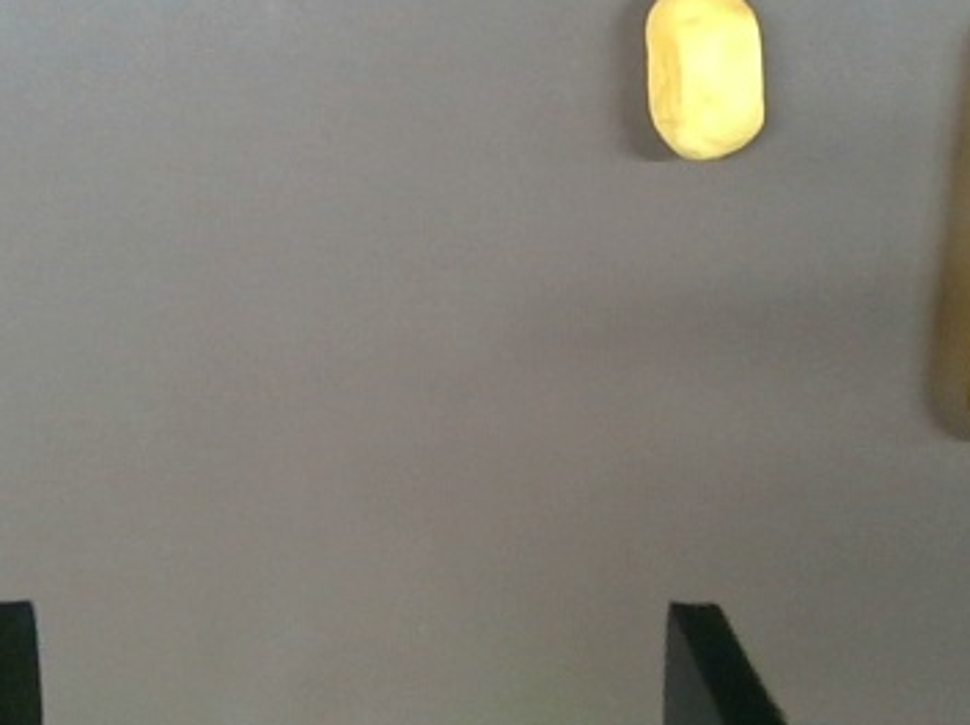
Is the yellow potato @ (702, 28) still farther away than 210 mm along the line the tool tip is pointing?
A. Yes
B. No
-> A
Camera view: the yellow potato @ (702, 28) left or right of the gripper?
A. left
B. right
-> B
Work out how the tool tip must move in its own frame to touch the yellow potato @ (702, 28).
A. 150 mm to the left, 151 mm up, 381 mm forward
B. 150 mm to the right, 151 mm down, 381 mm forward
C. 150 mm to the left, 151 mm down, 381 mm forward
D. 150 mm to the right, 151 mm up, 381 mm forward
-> D
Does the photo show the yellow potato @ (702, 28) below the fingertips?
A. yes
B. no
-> B
